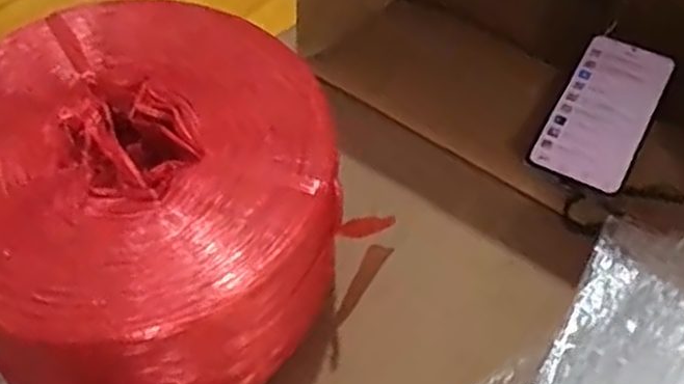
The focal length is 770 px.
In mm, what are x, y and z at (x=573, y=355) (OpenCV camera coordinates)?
(149, 105, 499)

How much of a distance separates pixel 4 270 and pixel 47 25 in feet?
0.711

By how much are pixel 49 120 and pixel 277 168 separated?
14.4 centimetres

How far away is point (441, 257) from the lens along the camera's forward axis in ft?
1.872

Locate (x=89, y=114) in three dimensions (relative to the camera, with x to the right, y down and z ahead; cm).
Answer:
(-14.7, -4.5, 44.2)

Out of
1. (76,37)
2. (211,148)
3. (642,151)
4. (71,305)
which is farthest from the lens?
(642,151)

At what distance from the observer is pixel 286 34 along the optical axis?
29.07 inches

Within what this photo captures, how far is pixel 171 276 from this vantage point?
417 millimetres

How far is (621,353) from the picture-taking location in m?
0.497

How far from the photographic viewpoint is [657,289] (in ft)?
1.695

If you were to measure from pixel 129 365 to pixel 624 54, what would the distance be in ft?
1.620

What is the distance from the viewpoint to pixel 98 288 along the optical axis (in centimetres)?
40.4

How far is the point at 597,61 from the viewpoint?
67.0 cm

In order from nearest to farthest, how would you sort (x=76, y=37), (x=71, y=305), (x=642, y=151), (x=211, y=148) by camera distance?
(x=71, y=305) → (x=211, y=148) → (x=76, y=37) → (x=642, y=151)

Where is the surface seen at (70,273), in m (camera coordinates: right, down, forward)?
(-0.146, 0.044, 0.408)

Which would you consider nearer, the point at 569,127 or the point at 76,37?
the point at 76,37

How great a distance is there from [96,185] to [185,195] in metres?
0.054

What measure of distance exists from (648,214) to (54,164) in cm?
41.8

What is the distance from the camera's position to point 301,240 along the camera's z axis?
44.4 centimetres

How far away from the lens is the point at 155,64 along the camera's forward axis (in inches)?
20.66

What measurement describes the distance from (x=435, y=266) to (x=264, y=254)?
17.9 cm

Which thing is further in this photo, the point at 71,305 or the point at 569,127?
the point at 569,127

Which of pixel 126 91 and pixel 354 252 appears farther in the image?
pixel 354 252
